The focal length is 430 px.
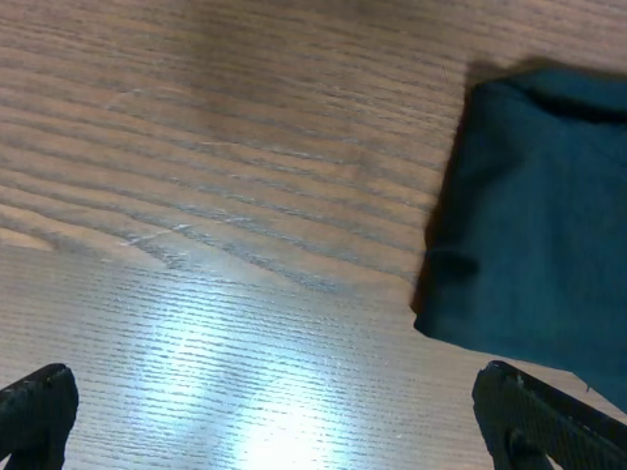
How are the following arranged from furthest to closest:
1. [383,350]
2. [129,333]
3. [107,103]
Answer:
[383,350]
[129,333]
[107,103]

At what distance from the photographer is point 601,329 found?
0.840 feet

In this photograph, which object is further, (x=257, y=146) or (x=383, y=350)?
(x=383, y=350)

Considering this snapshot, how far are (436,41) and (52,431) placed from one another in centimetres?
23.0

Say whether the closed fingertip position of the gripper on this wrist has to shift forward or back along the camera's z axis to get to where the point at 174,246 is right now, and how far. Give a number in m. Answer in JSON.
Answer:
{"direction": "forward", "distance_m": 0.129}

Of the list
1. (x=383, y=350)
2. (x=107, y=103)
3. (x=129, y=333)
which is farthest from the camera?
(x=383, y=350)

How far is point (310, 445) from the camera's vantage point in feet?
0.83

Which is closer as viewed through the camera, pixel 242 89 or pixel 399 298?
pixel 242 89

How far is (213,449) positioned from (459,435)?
0.15m

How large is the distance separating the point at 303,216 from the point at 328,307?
0.05m

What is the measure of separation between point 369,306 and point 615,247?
0.465 ft

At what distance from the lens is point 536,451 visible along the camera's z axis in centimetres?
8.4

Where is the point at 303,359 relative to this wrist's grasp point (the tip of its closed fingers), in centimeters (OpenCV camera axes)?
(0.3, 3.8, 14.9)

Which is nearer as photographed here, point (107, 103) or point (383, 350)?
point (107, 103)

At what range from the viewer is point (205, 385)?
9.41 inches

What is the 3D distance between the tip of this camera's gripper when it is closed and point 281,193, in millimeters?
143

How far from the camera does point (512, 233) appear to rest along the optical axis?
0.24 metres

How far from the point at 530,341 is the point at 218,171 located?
0.20 metres

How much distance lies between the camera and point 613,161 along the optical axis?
24.5 centimetres

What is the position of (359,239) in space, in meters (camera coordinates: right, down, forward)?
(0.025, 0.002, 0.235)

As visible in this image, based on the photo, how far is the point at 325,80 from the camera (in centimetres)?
21.9

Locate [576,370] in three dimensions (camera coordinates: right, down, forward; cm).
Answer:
(15.4, 7.9, 26.1)

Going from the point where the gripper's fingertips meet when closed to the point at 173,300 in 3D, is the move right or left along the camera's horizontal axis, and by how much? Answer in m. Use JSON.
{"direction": "left", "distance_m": 0.069}

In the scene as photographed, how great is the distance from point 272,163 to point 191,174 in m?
0.04

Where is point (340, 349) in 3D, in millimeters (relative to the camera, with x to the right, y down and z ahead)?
(15, 65, 245)

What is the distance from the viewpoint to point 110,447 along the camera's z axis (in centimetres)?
23.8

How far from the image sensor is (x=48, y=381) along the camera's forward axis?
3.14 inches
